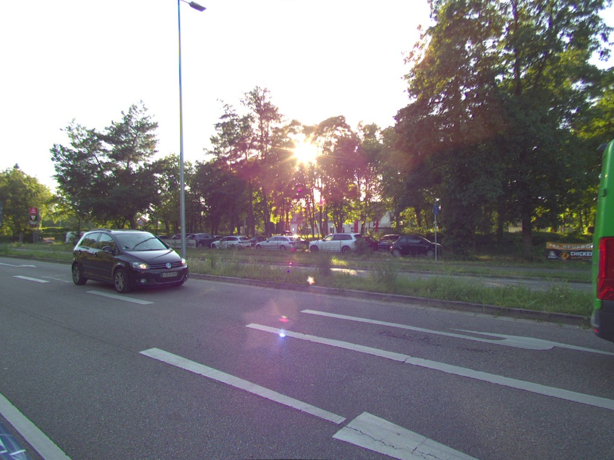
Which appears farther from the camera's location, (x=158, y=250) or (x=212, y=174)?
(x=212, y=174)

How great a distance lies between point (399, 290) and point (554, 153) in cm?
1865

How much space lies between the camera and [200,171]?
55.7m

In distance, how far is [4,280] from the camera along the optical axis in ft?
40.5

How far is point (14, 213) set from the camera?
63581 millimetres

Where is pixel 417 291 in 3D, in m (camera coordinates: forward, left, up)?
(8.38, -2.37, -1.30)

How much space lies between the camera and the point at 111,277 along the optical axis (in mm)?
9460

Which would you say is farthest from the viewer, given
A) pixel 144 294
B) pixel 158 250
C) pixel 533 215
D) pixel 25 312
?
pixel 533 215

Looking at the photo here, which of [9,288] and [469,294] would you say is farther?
[9,288]

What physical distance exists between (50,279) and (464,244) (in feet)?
73.6

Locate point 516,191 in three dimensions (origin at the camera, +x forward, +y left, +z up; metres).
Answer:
(21.38, -11.38, 2.04)

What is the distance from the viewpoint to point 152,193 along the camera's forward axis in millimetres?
36693

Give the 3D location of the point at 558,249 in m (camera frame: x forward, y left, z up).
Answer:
(21.48, -13.64, -1.06)

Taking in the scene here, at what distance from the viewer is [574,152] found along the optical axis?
68.2 feet

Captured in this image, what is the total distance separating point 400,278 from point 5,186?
260 feet

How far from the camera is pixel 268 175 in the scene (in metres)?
46.6

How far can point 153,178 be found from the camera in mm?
44147

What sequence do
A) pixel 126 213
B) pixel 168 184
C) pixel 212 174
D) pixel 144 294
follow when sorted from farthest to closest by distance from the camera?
pixel 168 184 > pixel 212 174 > pixel 126 213 > pixel 144 294

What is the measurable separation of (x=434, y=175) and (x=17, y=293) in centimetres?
2587

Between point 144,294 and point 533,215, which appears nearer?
point 144,294

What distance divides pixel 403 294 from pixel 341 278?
7.57 ft

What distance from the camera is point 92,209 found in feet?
116

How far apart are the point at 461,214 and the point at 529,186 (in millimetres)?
4053
